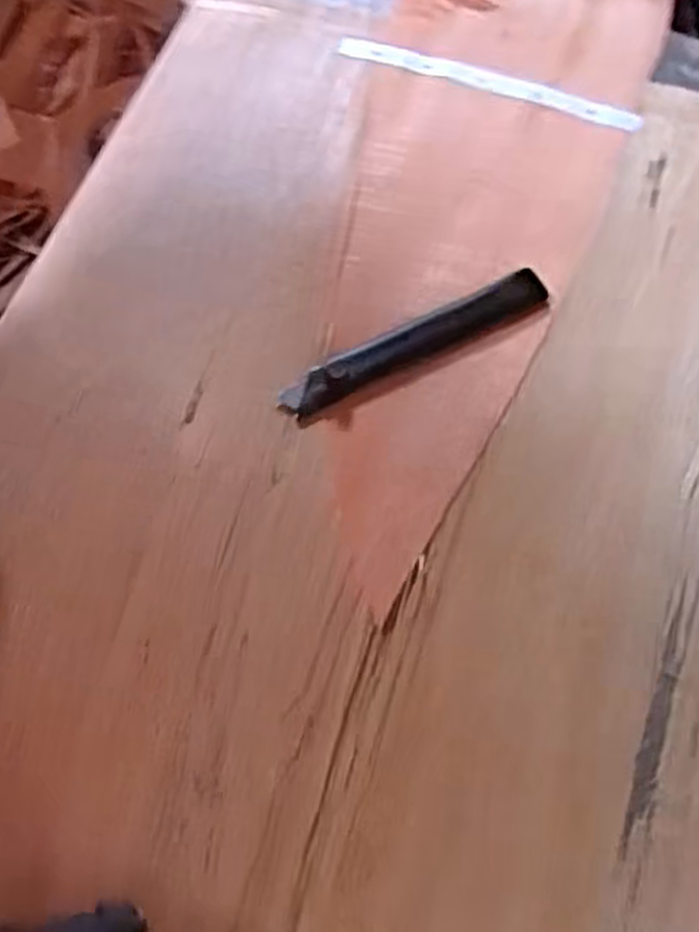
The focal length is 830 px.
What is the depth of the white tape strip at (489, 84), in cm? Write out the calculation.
Edge pixels: (340, 41), (641, 124)
Actual size parallel to the image plane ≈ 18.4 cm
Size in pixels = √((641 − 340)² + (124 − 41)²) = 312 px
Distance = focal length × actual size ÷ size in pixels = 830 × 18.4 ÷ 312 = 48.9 cm
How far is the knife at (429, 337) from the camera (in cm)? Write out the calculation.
Edge pixels: (279, 410), (543, 282)
Actual size parallel to the image plane ≈ 15.2 cm
Size in pixels = √((543 − 279)² + (410 − 282)²) = 293 px
Distance = focal length × actual size ÷ size in pixels = 830 × 15.2 ÷ 293 = 43.1 cm
